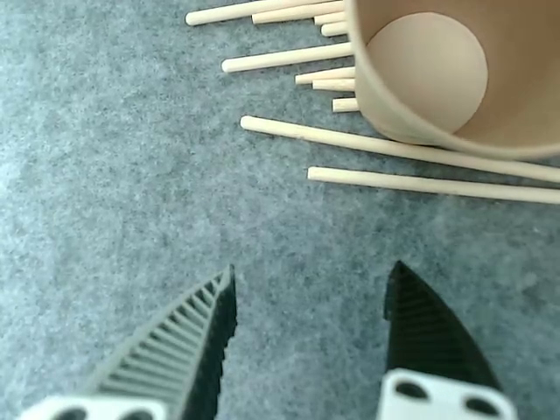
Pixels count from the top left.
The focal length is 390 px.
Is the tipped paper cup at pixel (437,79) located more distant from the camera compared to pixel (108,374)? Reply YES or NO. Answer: YES
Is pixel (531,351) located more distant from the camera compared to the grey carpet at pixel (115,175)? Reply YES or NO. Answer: NO
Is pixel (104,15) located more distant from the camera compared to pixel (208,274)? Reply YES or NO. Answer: YES
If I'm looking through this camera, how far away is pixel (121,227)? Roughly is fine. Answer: ~17 centimetres
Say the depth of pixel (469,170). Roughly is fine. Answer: ~16 centimetres
